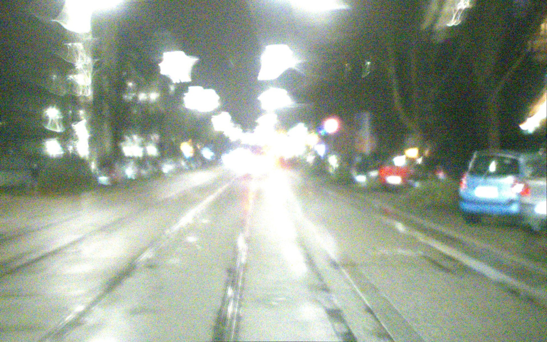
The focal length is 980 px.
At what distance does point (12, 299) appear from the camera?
1052cm

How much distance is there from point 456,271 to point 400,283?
1478 millimetres

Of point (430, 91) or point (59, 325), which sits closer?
point (59, 325)

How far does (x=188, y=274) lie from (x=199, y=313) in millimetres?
2865

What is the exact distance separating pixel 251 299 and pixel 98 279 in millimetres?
2623

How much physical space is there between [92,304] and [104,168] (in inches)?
1844

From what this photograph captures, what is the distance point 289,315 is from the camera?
9.20 metres

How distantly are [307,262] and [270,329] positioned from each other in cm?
487

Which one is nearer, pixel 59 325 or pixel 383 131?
pixel 59 325

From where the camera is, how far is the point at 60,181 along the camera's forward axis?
46.7 m

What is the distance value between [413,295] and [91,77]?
44.4 meters

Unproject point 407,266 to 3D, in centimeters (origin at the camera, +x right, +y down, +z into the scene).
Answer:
(188, 136, 1345)

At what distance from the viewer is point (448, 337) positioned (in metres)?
8.28

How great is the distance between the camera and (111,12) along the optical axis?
174 ft

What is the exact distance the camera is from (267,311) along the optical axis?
955cm

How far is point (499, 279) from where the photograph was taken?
11.9 m

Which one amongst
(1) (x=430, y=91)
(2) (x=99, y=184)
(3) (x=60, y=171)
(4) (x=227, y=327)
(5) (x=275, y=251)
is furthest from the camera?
(2) (x=99, y=184)

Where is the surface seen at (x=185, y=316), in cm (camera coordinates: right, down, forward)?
(-84, 143, 942)

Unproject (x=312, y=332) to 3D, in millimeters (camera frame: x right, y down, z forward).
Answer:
(353, 1420, 8452)

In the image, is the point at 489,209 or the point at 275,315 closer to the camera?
the point at 275,315

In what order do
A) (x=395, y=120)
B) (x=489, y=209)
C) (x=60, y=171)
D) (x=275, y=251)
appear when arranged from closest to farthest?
(x=275, y=251), (x=489, y=209), (x=60, y=171), (x=395, y=120)

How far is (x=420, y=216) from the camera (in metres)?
23.5

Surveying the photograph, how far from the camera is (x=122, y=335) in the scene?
8.47 metres
